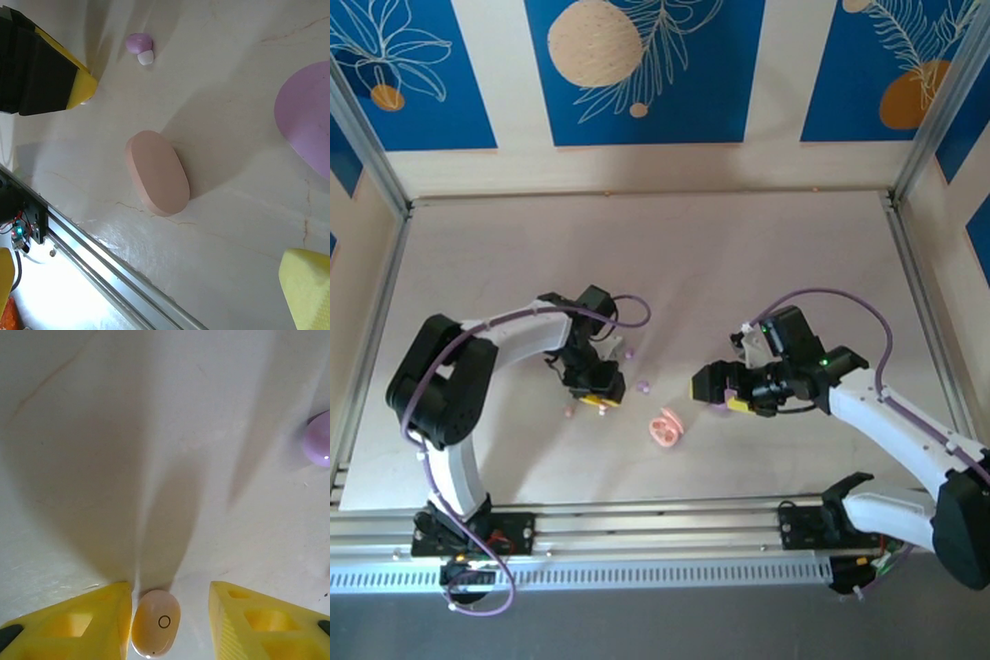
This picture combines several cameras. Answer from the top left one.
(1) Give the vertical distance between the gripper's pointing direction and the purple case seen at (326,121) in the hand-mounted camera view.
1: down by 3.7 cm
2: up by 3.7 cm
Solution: 2
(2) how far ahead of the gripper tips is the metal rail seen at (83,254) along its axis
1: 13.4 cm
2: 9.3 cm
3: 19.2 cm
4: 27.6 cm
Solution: 3
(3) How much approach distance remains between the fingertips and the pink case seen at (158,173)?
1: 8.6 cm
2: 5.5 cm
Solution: 1
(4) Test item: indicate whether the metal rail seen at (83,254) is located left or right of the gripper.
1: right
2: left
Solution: 2
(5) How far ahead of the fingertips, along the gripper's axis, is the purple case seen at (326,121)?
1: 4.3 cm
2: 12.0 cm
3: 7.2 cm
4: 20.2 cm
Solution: 1
